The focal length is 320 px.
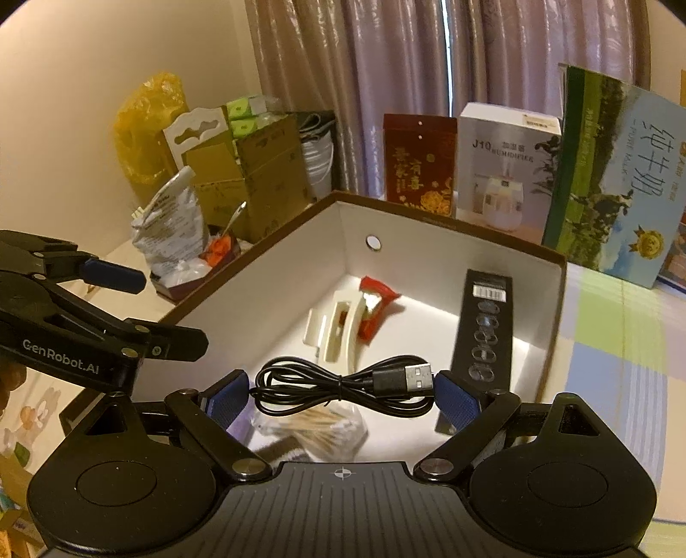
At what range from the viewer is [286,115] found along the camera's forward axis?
43.76 inches

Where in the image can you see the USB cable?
[343,386]

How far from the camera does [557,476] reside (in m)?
0.046

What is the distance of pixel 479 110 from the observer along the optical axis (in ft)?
1.135

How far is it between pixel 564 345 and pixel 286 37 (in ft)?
5.718

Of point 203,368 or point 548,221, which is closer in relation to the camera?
point 203,368

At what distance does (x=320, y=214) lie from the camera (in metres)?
0.326

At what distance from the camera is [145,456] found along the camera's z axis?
0.171ft

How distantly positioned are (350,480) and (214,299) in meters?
0.227

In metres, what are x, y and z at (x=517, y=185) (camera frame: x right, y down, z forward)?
(0.229, -0.147, 0.357)

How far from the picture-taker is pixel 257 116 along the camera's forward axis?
3.553ft

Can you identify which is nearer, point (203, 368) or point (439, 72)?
point (203, 368)

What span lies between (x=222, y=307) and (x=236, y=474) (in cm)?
22.4

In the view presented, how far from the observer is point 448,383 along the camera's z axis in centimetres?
11.9

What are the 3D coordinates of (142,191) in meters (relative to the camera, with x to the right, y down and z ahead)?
(-0.908, -0.479, 1.191)

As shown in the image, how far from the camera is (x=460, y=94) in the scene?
1014 millimetres

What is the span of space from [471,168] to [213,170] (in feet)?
2.775
